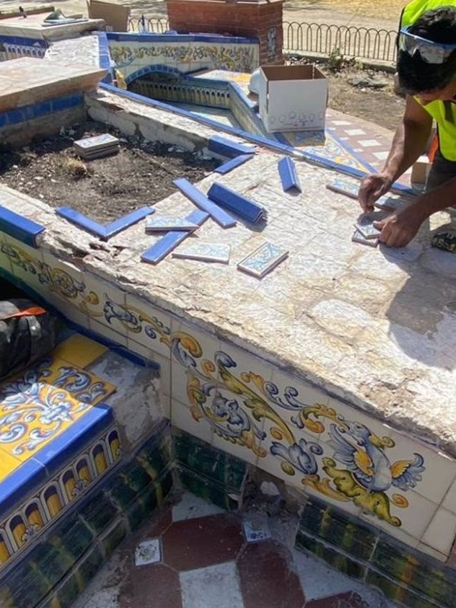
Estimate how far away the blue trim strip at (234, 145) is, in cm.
350.0
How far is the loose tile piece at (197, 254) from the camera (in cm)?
251.8
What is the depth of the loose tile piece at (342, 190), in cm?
300.8
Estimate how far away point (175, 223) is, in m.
2.729
